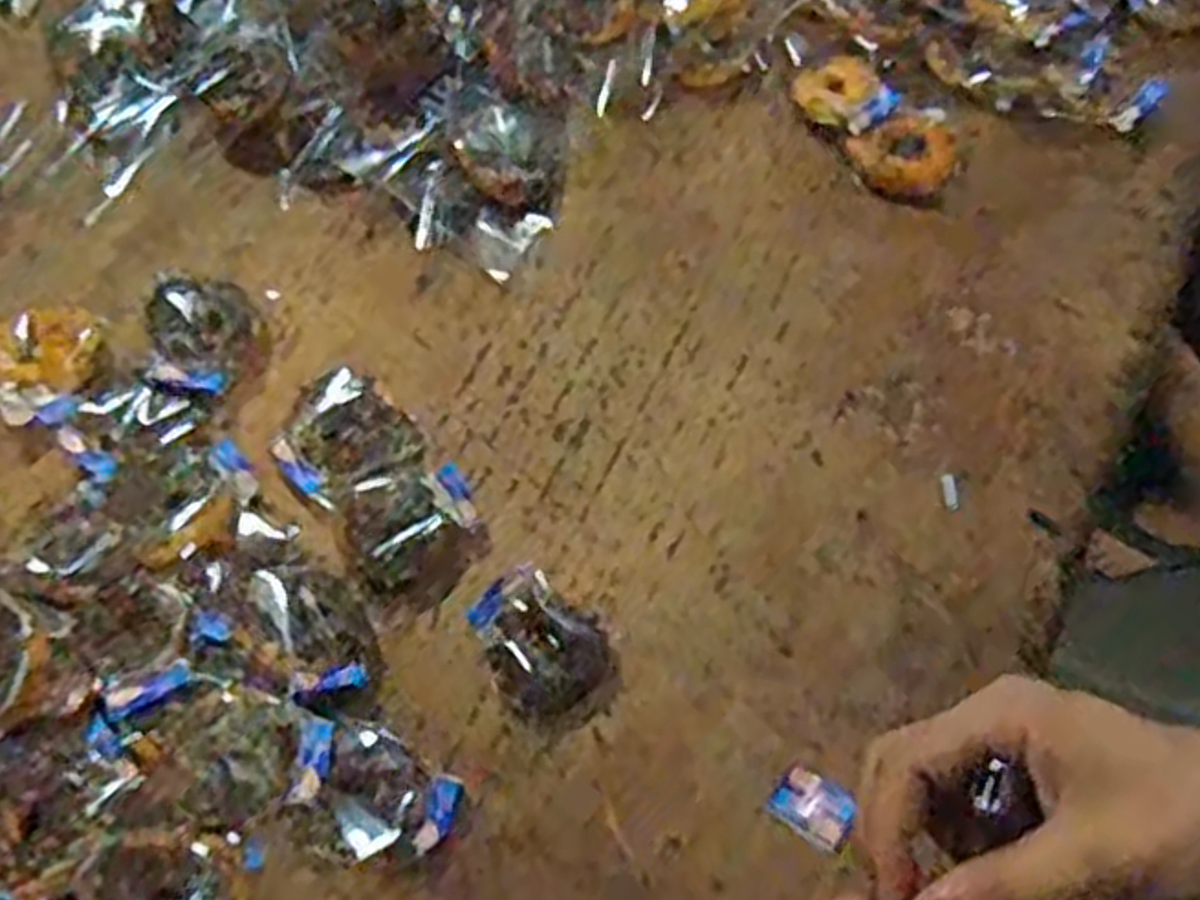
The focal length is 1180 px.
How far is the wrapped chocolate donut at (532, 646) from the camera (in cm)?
81.2
